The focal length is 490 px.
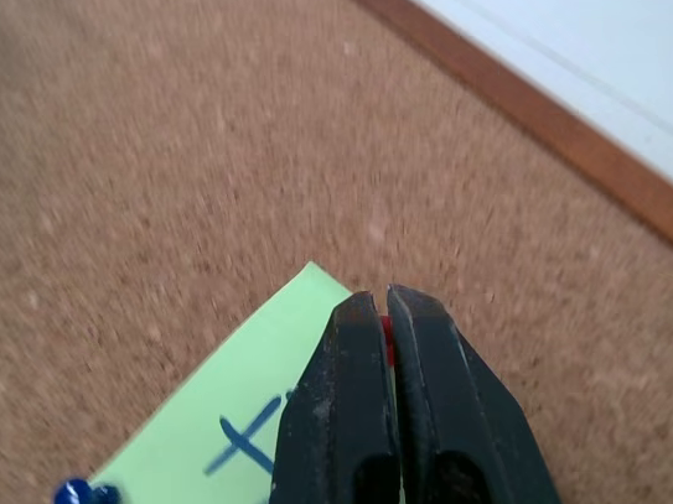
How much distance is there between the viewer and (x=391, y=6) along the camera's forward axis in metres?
0.199

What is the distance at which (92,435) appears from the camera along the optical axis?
0.108 m

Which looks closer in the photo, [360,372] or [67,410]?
[360,372]

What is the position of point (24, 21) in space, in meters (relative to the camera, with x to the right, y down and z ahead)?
(-0.131, -0.097, 0.201)

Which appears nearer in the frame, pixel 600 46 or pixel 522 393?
pixel 522 393

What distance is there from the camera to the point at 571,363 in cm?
11.4

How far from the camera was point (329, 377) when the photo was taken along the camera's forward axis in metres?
0.071

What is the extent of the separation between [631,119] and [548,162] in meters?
0.048

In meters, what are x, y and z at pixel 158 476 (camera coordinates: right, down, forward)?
(-0.038, 0.048, 0.103)

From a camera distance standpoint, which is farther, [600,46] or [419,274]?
[600,46]

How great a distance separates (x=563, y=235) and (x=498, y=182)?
2.4 centimetres

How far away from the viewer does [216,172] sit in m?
0.150

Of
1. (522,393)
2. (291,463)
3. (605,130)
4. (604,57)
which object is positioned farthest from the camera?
(604,57)

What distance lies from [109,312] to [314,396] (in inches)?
3.10

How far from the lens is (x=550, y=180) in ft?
0.479

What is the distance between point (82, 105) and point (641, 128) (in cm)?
19.6

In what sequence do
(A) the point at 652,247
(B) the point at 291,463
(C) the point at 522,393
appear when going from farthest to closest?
1. (A) the point at 652,247
2. (C) the point at 522,393
3. (B) the point at 291,463

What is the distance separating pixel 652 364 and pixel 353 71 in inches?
5.14

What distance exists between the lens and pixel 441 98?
16.7 cm

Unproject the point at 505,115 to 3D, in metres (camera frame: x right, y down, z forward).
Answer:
(0.056, -0.045, 0.162)

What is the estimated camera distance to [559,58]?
0.624 ft

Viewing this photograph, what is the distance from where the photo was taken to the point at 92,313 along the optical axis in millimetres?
125

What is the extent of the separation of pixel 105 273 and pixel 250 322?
4.4 cm
